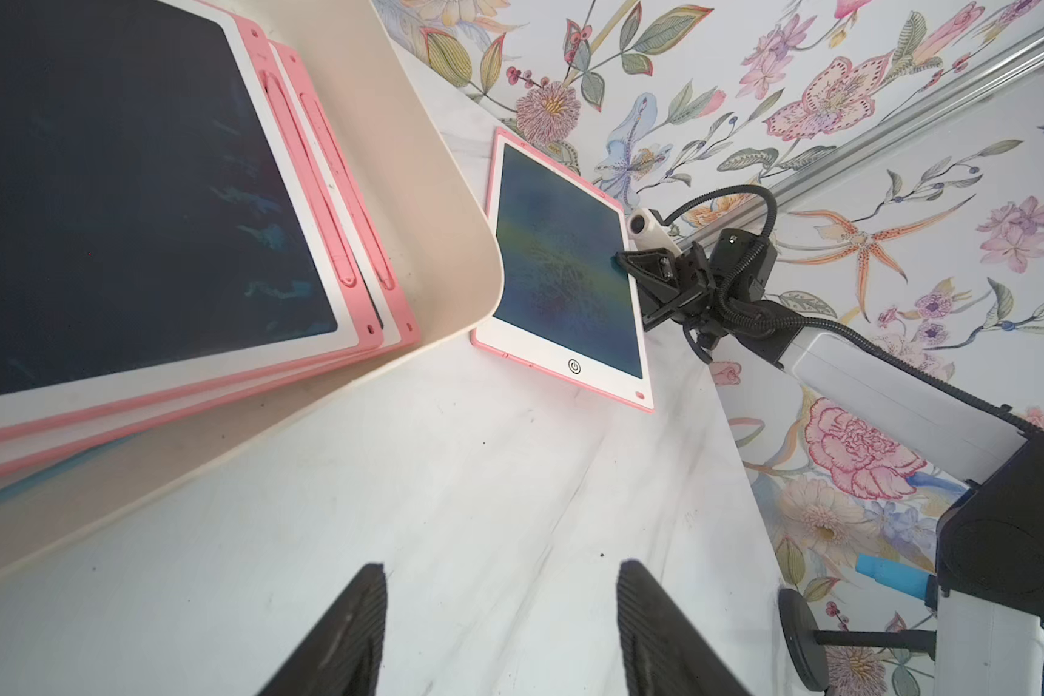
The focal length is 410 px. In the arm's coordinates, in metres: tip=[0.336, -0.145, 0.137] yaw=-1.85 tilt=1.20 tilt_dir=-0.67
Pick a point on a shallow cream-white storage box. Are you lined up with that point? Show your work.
Shallow cream-white storage box: pixel (435, 233)
Where the gripper would land, going straight down: (295, 608)
Offset right in the picture: about 0.017 m
Offset up in the picture: about 0.188 m
Picture right, in the arm's axes = (cos(yaw), sin(yaw)) = (cos(-1.85), sin(-1.85)) = (-0.276, -0.961)
Picture up, in the arm's axes = (-sin(yaw), cos(yaw)) = (0.961, -0.276)
Move = offset right * picture right + offset up * picture up = 0.017 * (-0.276, -0.961) + 0.188 * (0.961, -0.276) = (0.176, -0.068) m
Target = tip + move = (0.336, -0.145) + (0.176, -0.068) = (0.512, -0.213) m
Distance to move = sqrt(0.176^2 + (-0.068)^2) = 0.189 m
Lined up (within 0.02 m)? 0.189 >= 0.02, so no
